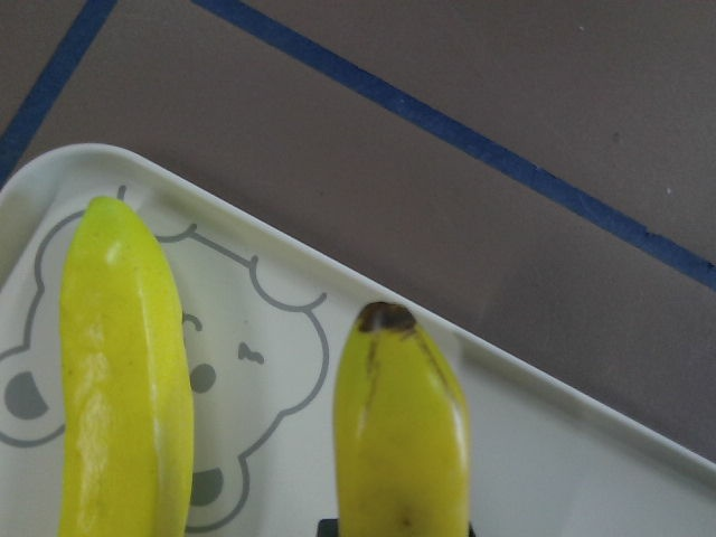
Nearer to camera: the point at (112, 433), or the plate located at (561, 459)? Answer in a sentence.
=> Looking at the point at (112, 433) and the plate located at (561, 459), the camera sits closer to the point at (112, 433).
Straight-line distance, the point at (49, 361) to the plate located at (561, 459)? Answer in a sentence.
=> The estimated distance from the plate located at (561, 459) to the point at (49, 361) is 193mm.
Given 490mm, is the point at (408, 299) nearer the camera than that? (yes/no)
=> Yes
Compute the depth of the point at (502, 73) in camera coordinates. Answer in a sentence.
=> The scene depth at the point at (502, 73) is 214mm.
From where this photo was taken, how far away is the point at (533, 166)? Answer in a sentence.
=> From the viewpoint of this photo, the point at (533, 166) is 212mm away.
